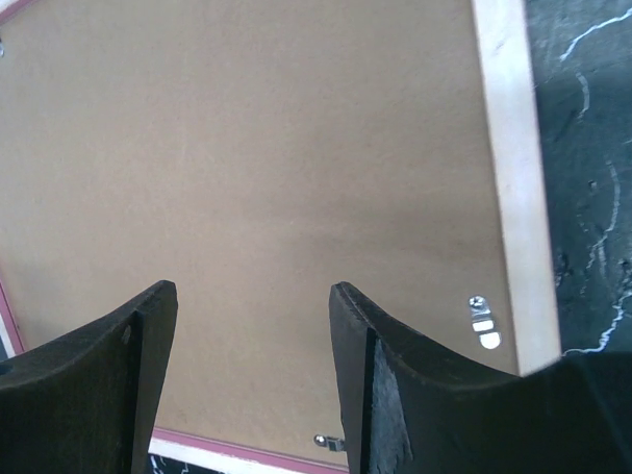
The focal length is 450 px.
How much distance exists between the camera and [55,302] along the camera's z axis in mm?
348

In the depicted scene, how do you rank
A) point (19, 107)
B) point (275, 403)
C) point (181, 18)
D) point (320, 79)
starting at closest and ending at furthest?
point (320, 79) → point (181, 18) → point (275, 403) → point (19, 107)

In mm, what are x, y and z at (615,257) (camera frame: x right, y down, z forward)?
(114, 8, 183)

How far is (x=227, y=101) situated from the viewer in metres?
0.236

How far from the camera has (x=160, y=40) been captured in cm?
24.4

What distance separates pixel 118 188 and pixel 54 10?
11.9 centimetres

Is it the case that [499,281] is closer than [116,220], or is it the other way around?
[499,281]

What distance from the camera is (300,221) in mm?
237

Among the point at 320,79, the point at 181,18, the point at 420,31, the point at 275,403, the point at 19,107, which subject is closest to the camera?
the point at 420,31

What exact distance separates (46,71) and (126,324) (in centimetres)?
26.3

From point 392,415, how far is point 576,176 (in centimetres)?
14.4

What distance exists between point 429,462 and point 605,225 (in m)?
0.154

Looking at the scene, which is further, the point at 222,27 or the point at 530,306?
the point at 222,27

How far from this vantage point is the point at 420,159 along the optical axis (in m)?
0.203

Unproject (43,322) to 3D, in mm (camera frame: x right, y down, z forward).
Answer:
(-234, 73, 365)

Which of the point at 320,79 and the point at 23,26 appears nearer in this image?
the point at 320,79

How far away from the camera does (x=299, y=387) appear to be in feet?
0.859

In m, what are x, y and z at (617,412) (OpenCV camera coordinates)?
(0.022, 0.013, 0.034)

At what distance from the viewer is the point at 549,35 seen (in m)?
0.171

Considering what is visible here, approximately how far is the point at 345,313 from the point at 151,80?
0.201m

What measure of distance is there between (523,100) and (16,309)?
41.9 cm

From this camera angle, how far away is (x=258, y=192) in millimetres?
243

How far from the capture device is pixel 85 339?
90 millimetres
